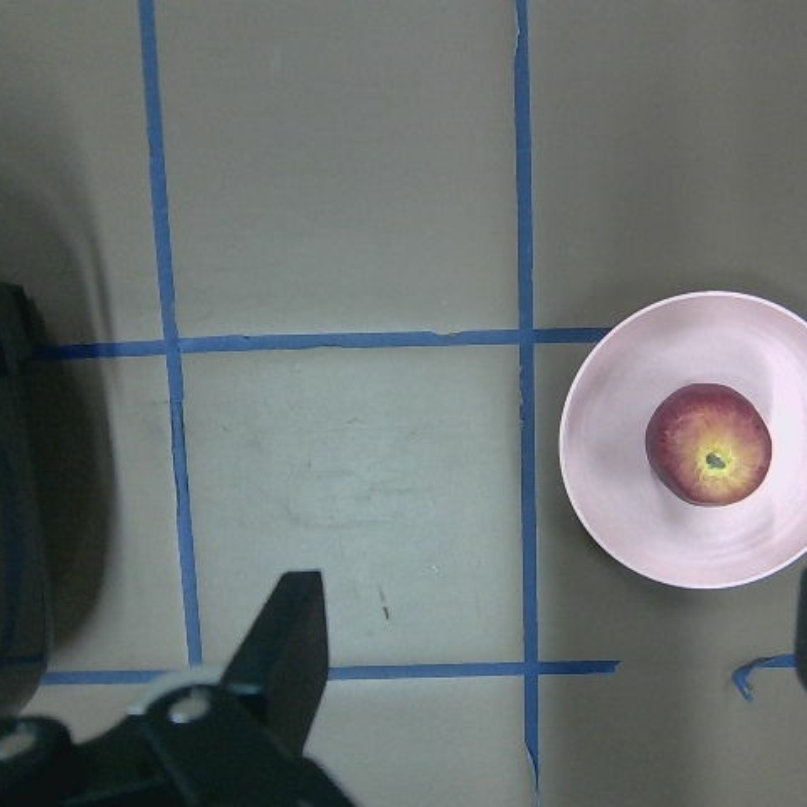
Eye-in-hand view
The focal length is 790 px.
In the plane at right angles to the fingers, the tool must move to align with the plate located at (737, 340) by 13.4 centimetres to the right and 0.3 centimetres up.
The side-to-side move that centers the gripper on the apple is 10.3 centimetres to the right.
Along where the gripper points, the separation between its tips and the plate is 37.1 centimetres.
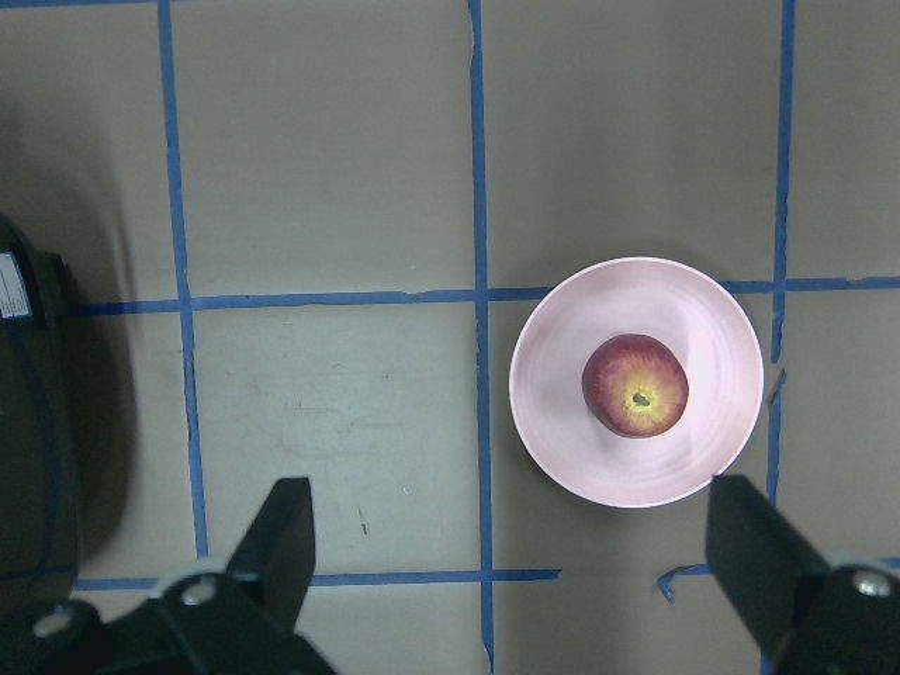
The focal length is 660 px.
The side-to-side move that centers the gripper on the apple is 10.2 centimetres to the right.
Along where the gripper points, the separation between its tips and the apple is 29.9 centimetres.
